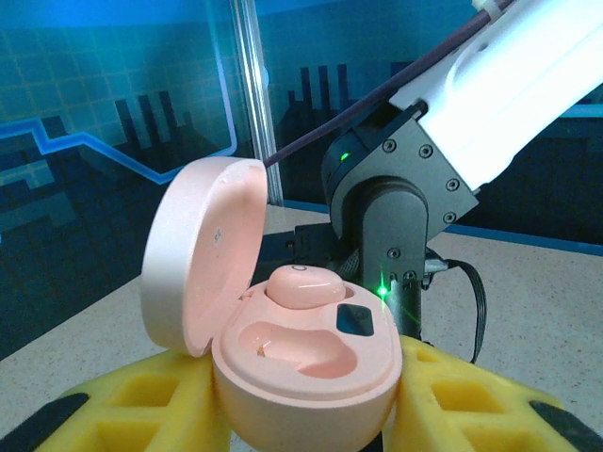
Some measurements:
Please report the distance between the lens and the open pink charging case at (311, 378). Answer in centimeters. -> 6.3 centimeters
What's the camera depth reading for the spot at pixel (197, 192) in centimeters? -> 6.1 centimeters
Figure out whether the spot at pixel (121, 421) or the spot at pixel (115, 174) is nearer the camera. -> the spot at pixel (121, 421)
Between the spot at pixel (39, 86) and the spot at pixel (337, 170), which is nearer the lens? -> the spot at pixel (337, 170)
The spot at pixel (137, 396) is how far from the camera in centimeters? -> 6.7 centimeters
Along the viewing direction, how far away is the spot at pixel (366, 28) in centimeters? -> 65.2 centimeters
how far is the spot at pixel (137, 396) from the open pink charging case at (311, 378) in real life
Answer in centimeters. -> 3.3 centimeters
